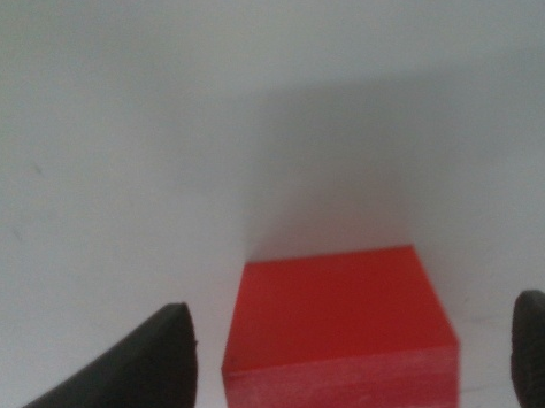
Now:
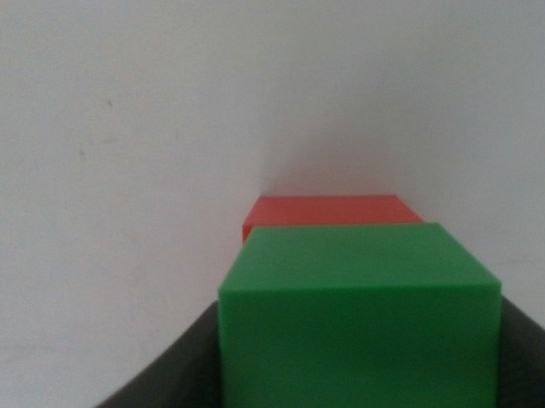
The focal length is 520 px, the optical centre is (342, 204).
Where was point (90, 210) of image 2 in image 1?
[38, 298]
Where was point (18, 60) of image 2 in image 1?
out of view
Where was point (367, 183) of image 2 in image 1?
[377, 230]
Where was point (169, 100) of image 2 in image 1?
[116, 159]
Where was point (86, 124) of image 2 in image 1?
[15, 198]
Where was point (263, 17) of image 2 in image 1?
[228, 38]
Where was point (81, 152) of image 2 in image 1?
[14, 232]
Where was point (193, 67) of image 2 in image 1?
[142, 113]
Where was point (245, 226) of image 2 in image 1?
[230, 317]
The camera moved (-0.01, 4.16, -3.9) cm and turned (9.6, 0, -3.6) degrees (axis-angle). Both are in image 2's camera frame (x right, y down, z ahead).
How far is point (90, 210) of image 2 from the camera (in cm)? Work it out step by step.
Same point in image 1: (38, 298)
Lens distortion: small
Corrected for the turn = (38, 298) rotated by (-9.6, 0, 3.6) degrees = (17, 371)
Shift in y = 371 - 210 = 161 px
Pixels from centre = 371 - 204 = 167 px
Depth = (focal length * move down - pixels from centre * move ahead) / shift = (520 * 4.16 - 167 * (-3.9)) / 161 = (2163.2 - (-651.3)) / 161 = 2814.5 / 161 = 17.5 cm
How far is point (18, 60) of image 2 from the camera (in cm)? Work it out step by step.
Same point in image 1: out of view, so can't triangulate
Depth ≈ 16.5 cm
